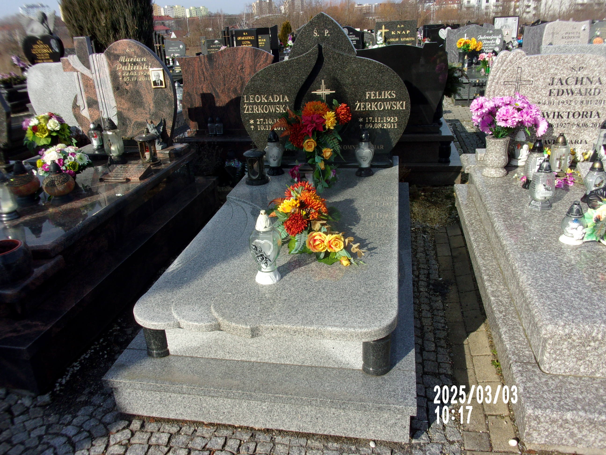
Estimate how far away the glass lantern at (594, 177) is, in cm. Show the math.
Edge pixels: (600, 160), (587, 194)
True size: about 23.5 cm
Size in the image = sqrt((600 - 587)^2 + (194 - 160)^2) = 36 px
Focal length: about 490 px
Depth = focal length * true size / size in the image = 490 * 23.5 / 36 = 319.9 cm
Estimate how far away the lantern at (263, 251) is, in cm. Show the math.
Edge pixels: (265, 210), (265, 284)
True size: about 34.5 cm
Size in the image = 284 - 210 = 74 px
Depth = focal length * true size / size in the image = 490 * 34.5 / 74 = 228.4 cm
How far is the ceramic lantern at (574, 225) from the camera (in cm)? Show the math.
Edge pixels: (576, 200), (571, 244)
True size: about 23.3 cm
Size in the image = sqrt((576 - 571)^2 + (244 - 200)^2) = 44 px
Depth = focal length * true size / size in the image = 490 * 23.3 / 44 = 259.5 cm
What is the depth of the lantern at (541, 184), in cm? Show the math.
Edge pixels: (544, 159), (543, 210)
True size: about 31.2 cm
Size in the image = sqrt((544 - 543)^2 + (210 - 159)^2) = 51 px
Depth = focal length * true size / size in the image = 490 * 31.2 / 51 = 299.8 cm
